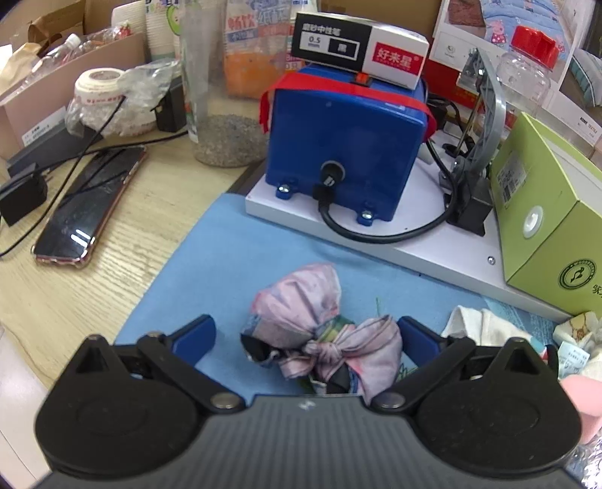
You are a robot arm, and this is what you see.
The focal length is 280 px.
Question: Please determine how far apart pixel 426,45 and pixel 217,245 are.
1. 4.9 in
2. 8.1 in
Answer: 2.

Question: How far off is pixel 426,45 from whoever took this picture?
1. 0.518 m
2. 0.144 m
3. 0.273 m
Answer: 2.

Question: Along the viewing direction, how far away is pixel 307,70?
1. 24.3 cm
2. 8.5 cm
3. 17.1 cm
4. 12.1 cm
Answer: 3.

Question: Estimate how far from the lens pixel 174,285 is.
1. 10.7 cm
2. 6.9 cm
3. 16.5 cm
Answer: 3.

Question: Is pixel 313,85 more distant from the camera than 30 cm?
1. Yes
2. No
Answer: 2.

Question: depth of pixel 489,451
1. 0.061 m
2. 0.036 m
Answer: 2.

